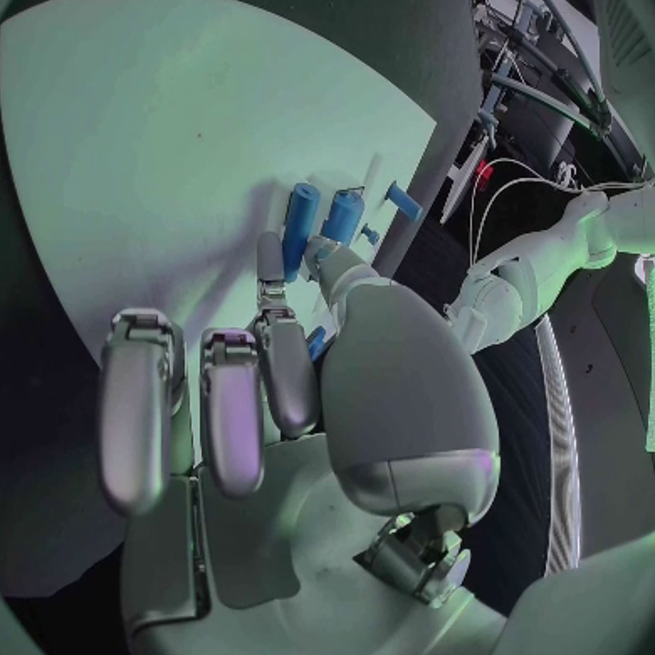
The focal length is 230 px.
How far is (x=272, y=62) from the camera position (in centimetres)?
6.6

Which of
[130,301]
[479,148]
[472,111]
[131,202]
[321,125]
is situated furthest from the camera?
[479,148]

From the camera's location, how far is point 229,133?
0.07m

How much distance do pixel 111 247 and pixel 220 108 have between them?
0.06 meters

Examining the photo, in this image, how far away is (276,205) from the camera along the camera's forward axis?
4.84 inches

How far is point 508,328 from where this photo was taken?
270 mm

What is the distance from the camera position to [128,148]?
4.6 centimetres

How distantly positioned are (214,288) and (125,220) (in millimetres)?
65

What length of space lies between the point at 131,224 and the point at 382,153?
0.663 ft

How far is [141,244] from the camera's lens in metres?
0.07

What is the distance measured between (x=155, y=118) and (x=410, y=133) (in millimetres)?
248

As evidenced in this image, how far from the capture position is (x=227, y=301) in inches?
5.52

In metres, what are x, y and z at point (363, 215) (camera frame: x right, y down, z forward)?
(0.038, -0.092, 0.222)

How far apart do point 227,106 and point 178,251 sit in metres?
0.06

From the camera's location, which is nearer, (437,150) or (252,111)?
(252,111)

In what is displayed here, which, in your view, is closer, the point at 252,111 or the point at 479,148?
the point at 252,111

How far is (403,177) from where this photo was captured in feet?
0.87

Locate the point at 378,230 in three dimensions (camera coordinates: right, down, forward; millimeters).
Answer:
(75, -111, 311)

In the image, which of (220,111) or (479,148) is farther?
(479,148)

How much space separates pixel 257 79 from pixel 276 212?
0.212ft

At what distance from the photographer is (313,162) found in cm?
12.4

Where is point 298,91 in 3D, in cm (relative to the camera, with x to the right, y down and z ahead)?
(-1.3, -9.1, 8.4)

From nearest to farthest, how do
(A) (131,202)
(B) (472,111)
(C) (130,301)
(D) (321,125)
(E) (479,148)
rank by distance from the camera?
1. (A) (131,202)
2. (C) (130,301)
3. (D) (321,125)
4. (B) (472,111)
5. (E) (479,148)
